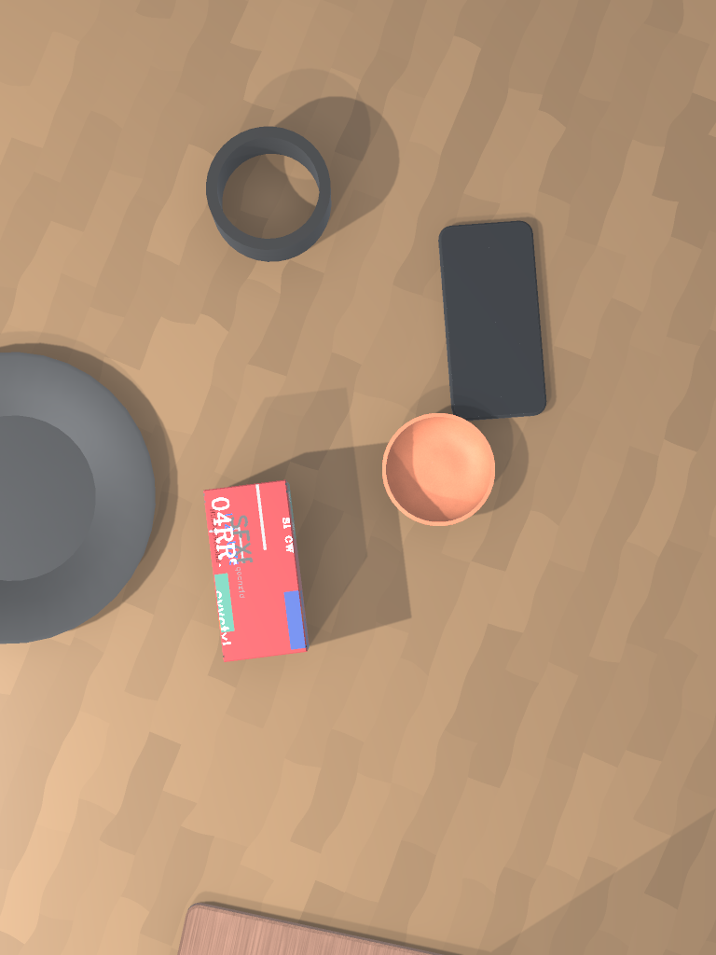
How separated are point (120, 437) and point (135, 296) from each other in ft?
0.366

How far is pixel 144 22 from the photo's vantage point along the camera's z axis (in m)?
1.248

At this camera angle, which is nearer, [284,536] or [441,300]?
[284,536]

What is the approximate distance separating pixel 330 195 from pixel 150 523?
11.04 inches

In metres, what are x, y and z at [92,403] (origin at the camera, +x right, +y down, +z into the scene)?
(-0.201, -0.056, 1.219)

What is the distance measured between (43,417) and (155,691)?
225 mm

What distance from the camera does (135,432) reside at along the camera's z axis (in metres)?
1.215

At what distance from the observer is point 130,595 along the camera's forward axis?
4.020 ft

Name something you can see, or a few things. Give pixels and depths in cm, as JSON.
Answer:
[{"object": "box", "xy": [256, 571], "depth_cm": 115.6}, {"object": "bowl", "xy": [438, 469], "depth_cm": 122.8}]

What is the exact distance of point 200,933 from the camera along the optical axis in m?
1.201

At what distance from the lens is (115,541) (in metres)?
1.216

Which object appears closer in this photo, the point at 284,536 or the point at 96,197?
the point at 284,536

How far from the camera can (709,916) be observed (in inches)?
47.87

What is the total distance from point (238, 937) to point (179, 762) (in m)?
0.137

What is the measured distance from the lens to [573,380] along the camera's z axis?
1.236m

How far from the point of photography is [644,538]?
4.036 ft

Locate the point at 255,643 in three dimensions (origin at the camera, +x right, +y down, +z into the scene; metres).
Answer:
(-0.073, 0.119, 1.153)
